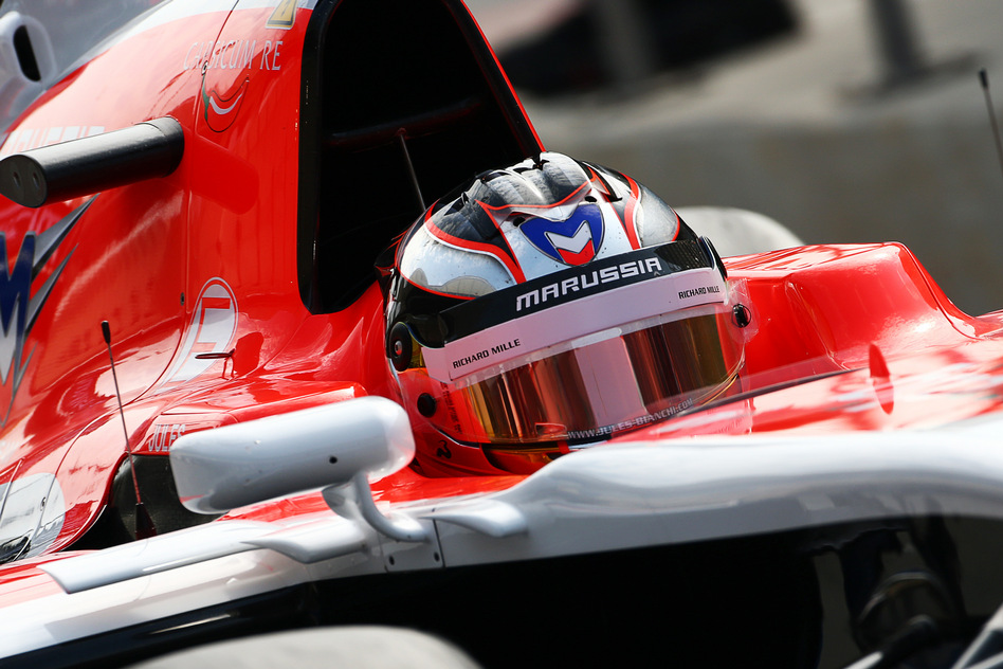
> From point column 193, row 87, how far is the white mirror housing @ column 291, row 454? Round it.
approx 3 feet
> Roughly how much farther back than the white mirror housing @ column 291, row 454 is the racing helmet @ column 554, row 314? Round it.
by 1 foot
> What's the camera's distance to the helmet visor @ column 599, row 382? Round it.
The depth is 6 feet.
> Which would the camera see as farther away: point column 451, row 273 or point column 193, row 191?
Point column 193, row 191, it's more distant.
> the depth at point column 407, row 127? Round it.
Point column 407, row 127 sits about 7 feet away.
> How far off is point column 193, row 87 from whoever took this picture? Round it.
Close to 8 feet.
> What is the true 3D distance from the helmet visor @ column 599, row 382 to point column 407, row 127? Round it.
2 feet
